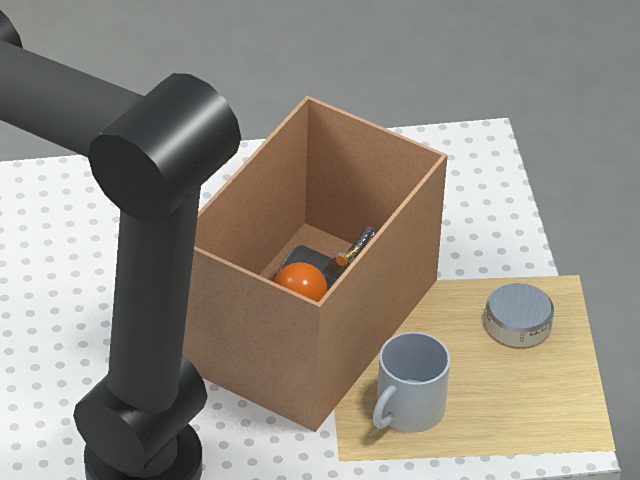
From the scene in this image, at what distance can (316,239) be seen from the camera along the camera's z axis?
292.7 cm

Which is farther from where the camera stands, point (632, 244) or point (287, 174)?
point (632, 244)

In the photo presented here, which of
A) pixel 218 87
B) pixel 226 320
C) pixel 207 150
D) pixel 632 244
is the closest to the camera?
pixel 207 150

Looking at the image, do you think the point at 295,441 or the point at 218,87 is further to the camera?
the point at 218,87

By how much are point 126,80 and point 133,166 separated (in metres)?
1.98

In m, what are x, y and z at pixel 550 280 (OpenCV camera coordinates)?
(0.296, 0.052, 2.889)

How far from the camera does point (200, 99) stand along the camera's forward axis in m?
2.23

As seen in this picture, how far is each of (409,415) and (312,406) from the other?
117 mm

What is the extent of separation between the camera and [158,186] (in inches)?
86.37

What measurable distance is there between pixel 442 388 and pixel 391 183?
0.944 feet

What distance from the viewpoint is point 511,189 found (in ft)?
9.86

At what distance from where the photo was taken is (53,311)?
2830 mm

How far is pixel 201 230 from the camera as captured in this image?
266.5 centimetres

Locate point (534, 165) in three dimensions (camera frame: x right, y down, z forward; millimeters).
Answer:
(383, -133, 4021)

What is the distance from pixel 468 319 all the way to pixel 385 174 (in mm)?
213

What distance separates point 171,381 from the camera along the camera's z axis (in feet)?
8.19

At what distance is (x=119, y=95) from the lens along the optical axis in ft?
7.46
